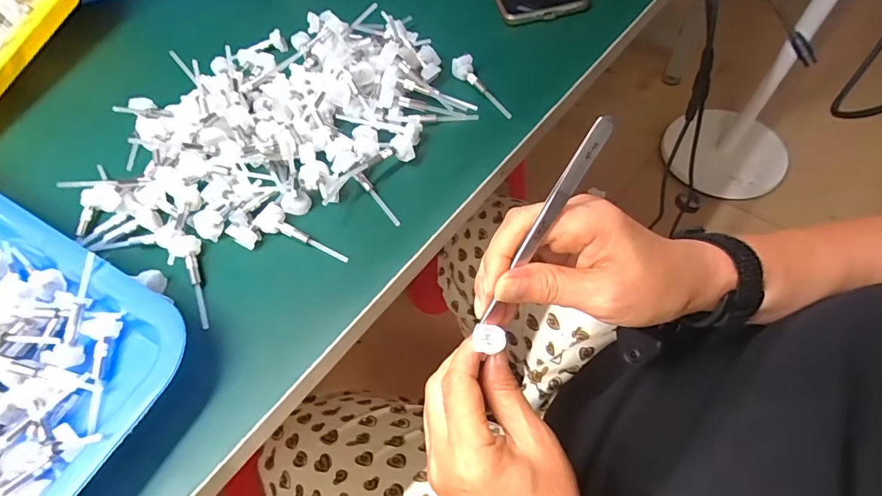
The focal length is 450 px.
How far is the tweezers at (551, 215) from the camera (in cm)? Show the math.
Edges: (610, 116), (481, 321)
Physical span across the view ≈ 12.4 cm
Span in pixels = √((610 − 481)² + (321 − 116)²) = 242 px
Depth = focal length × physical span ÷ span in pixels = 450 × 12.4 ÷ 242 = 23.1 cm
